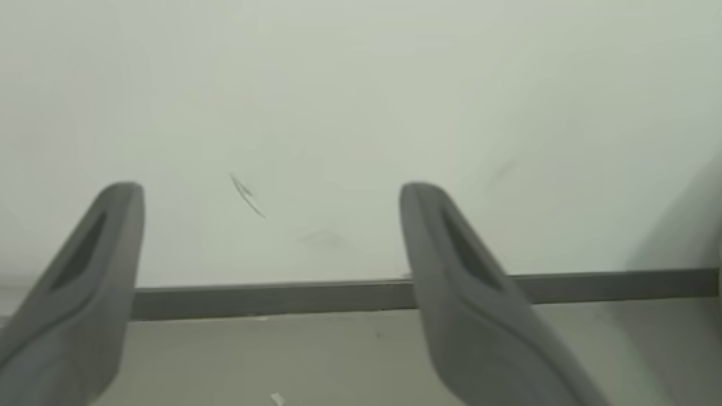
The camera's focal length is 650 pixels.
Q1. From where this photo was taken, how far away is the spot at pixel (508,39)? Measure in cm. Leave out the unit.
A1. 56.9

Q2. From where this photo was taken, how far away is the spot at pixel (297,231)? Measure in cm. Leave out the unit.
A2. 68.4

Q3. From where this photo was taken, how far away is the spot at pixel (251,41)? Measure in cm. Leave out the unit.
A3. 52.9

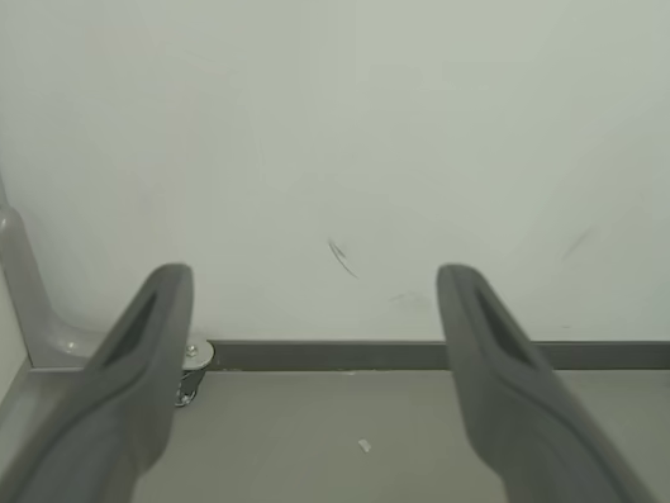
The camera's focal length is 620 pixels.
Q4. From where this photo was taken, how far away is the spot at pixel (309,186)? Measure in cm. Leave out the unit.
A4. 61.9

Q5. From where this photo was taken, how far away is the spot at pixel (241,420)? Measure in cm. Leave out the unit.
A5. 70.9

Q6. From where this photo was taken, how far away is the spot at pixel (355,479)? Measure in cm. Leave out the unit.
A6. 65.7

